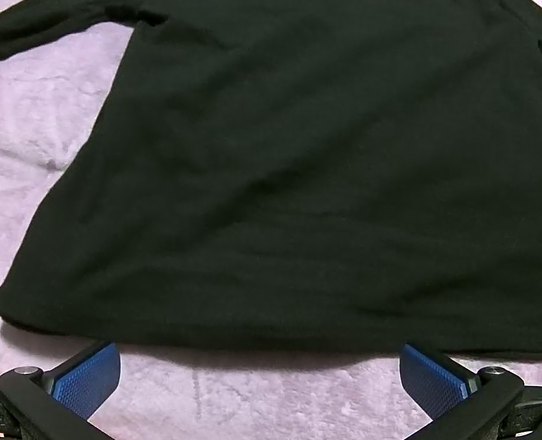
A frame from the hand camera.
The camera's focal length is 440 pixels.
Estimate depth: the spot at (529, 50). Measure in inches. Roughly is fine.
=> 14 in
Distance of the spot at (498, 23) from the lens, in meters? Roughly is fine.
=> 0.37 m
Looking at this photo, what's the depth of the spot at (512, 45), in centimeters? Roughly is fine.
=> 35 cm
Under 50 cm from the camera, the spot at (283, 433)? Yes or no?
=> Yes
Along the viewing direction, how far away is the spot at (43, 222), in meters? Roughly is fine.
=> 0.23 m
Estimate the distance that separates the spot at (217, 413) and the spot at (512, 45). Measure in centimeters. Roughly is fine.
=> 40 cm
